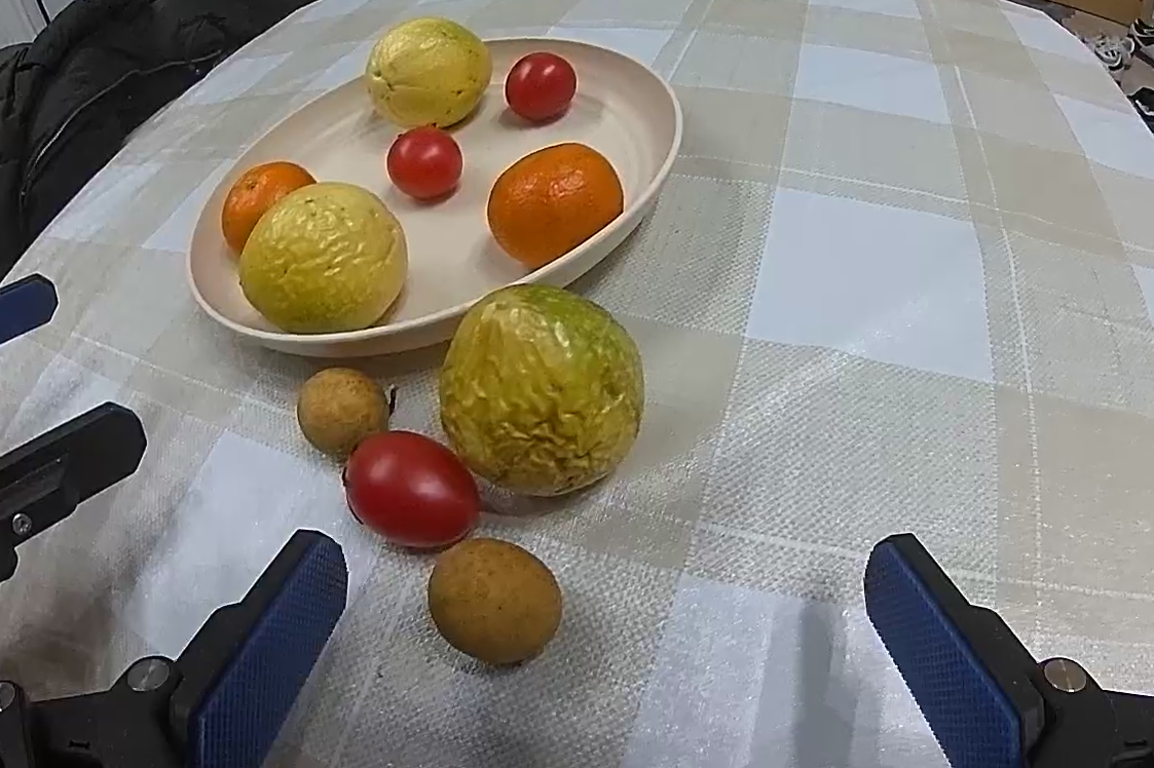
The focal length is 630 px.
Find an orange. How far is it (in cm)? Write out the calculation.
Location: (556, 196)
Edges: (495, 237), (609, 162)
Size in pixels = √((609 - 495)² + (237 - 162)²) = 136 px
Real size ≈ 4.3 cm
Depth = focal length × real size / size in pixels = 630 × 4.3 / 136 = 19.9 cm
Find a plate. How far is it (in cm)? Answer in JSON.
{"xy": [625, 113], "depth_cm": 25.3}
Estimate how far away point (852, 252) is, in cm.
20.2
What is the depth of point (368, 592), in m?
0.146
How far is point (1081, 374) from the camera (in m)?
0.159
